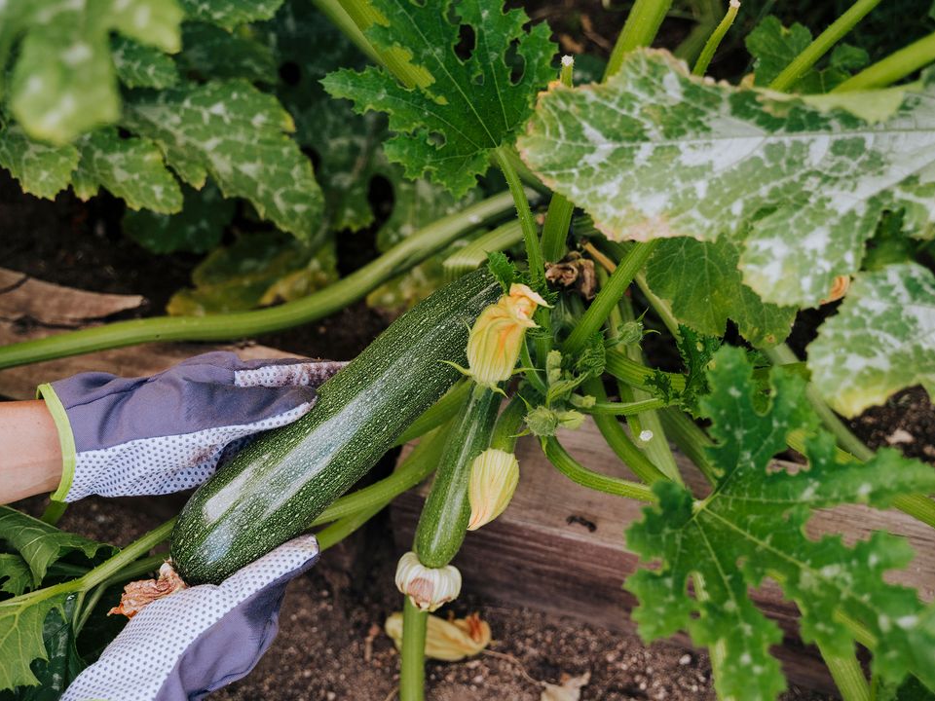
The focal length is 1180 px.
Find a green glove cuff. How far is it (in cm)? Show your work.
Location: (61, 439)
Endpoints: (47, 382), (65, 500)
Apparent size = √((65 - 47)² + (500 - 382)²) = 119 px
Actual size ≈ 8.3 cm
Distance from the camera = focal length × actual size / apparent size = 1180 × 8.3 / 119 = 82.3 cm
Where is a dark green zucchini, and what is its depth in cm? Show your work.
Location: (328, 437)
Endpoints: (181, 573), (496, 282)
Apparent size = √((496 - 181)² + (573 - 282)²) = 429 px
Actual size ≈ 30.8 cm
Distance from the camera = focal length × actual size / apparent size = 1180 × 30.8 / 429 = 84.7 cm
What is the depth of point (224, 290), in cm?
116.9
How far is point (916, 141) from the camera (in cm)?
69.9
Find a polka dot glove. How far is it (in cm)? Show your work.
Location: (171, 421)
Endpoints: (64, 451), (343, 363)
Apparent size = √((343 - 64)² + (451 - 363)²) = 293 px
Actual size ≈ 21.0 cm
Distance from the camera = focal length × actual size / apparent size = 1180 × 21.0 / 293 = 84.6 cm
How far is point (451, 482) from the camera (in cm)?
83.0
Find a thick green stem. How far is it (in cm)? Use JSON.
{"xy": [209, 323], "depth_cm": 100.4}
